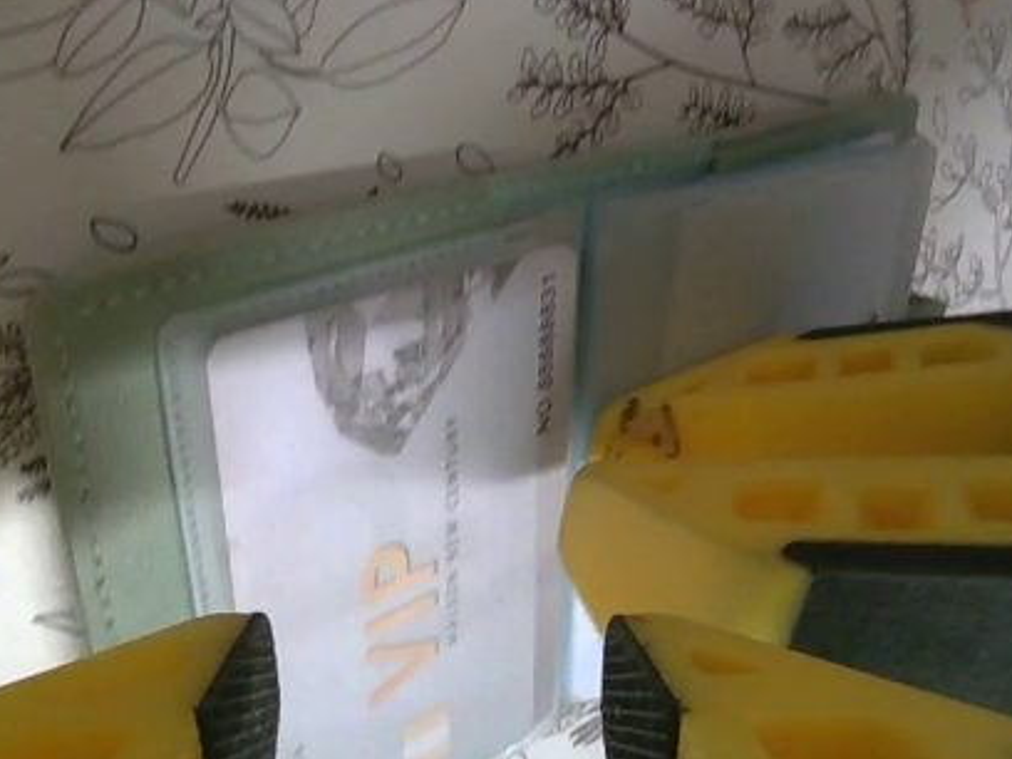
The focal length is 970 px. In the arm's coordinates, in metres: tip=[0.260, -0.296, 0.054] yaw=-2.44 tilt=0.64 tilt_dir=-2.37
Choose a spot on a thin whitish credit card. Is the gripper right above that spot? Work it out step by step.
Thin whitish credit card: pixel (390, 422)
Where the gripper would land: (287, 513)
Offset right in the image: about 0.015 m
Offset up in the image: about 0.007 m
Image right, in the arm's axes = (cos(yaw), sin(yaw)) = (cos(-2.44), sin(-2.44)) = (-0.764, -0.645)
Image up, in the arm's axes = (-sin(yaw), cos(yaw)) = (0.645, -0.764)
Move = offset right * image right + offset up * image up = 0.015 * (-0.764, -0.645) + 0.007 * (0.645, -0.764) = (-0.007, -0.015) m
Target = tip + move = (0.260, -0.296) + (-0.007, -0.015) = (0.253, -0.311) m
Length of the move = sqrt((-0.007)^2 + (-0.015)^2) = 0.017 m
Lined up (within 0.02 m)? 0.017 < 0.02, so yes
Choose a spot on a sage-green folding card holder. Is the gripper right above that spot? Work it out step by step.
Sage-green folding card holder: pixel (323, 417)
Where the gripper would land: (287, 513)
Offset right in the image: about 0.005 m
Offset up in the image: about 0.011 m
Image right, in the arm's axes = (cos(yaw), sin(yaw)) = (cos(-2.44), sin(-2.44)) = (-0.764, -0.645)
Image up, in the arm's axes = (-sin(yaw), cos(yaw)) = (0.645, -0.764)
Move = offset right * image right + offset up * image up = 0.005 * (-0.764, -0.645) + 0.011 * (0.645, -0.764) = (0.003, -0.012) m
Target = tip + move = (0.260, -0.296) + (0.003, -0.012) = (0.263, -0.308) m
Length of the move = sqrt(0.003^2 + (-0.012)^2) = 0.012 m
Lined up (within 0.02 m)? 0.012 < 0.02, so yes
